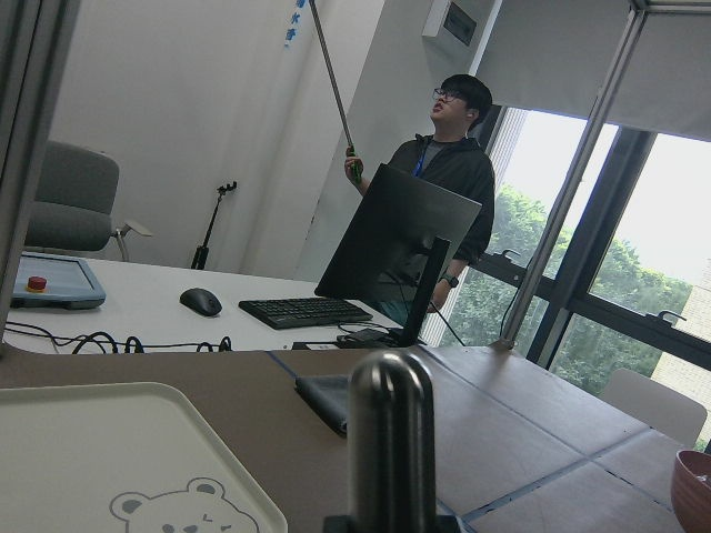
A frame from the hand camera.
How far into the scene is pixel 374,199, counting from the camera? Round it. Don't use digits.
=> forty-three inches
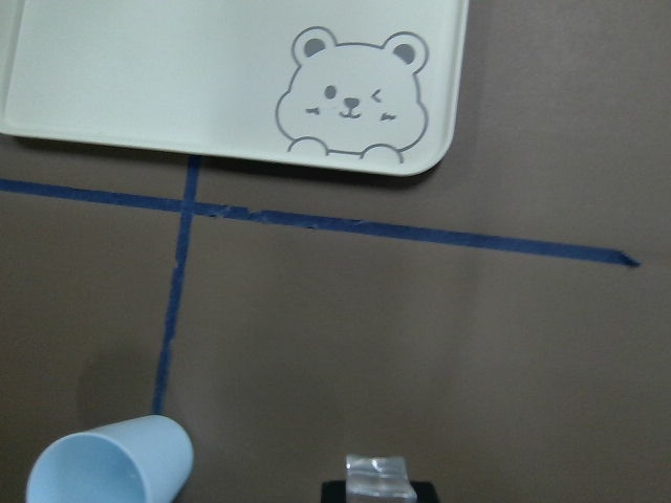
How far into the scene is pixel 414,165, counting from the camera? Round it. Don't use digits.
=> fourteen inches
